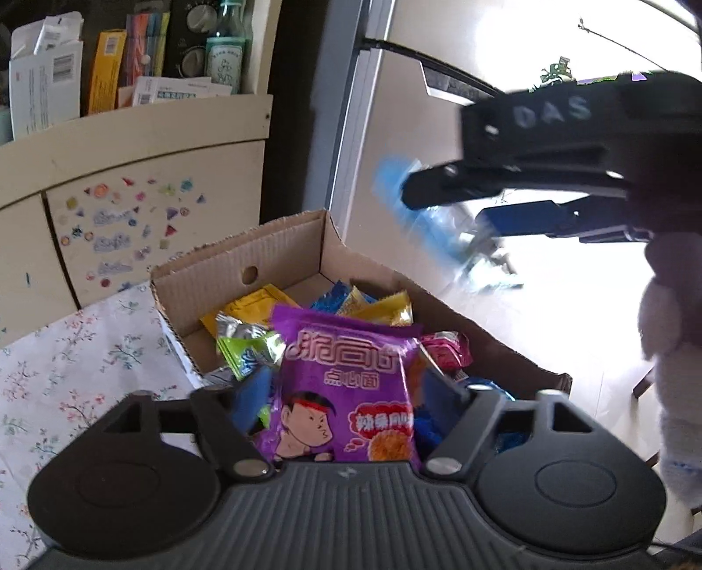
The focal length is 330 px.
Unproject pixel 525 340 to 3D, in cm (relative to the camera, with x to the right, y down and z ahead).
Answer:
(56.9, 15.2, 92.2)

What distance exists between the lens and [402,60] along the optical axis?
0.983 ft

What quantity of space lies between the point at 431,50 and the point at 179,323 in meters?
0.415

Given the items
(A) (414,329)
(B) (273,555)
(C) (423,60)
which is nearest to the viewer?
(B) (273,555)

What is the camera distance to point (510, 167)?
8.5cm

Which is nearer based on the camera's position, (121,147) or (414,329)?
(414,329)

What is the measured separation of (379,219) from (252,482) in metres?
0.427

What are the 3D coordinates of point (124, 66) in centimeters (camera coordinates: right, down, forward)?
(-24.5, -25.0, 22.9)

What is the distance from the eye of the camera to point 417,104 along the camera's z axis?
14.13 inches

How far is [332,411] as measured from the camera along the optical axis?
148mm

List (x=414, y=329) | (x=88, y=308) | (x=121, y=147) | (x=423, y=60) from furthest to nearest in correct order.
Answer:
(x=423, y=60)
(x=88, y=308)
(x=121, y=147)
(x=414, y=329)

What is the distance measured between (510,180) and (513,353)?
0.630 feet

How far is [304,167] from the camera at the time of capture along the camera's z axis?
1.481 ft

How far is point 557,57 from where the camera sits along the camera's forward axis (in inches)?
86.77

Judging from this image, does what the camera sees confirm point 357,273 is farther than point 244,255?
Yes

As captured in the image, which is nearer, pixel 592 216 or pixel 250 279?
pixel 592 216

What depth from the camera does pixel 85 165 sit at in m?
0.216

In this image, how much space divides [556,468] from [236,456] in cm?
7.1

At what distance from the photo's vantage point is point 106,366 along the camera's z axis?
0.784 ft

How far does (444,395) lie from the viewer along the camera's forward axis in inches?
4.06

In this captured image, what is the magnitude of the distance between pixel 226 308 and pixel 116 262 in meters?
0.158

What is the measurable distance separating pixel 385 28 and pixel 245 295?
1.045 feet

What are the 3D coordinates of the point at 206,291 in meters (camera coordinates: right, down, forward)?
(-0.121, -0.002, 0.265)
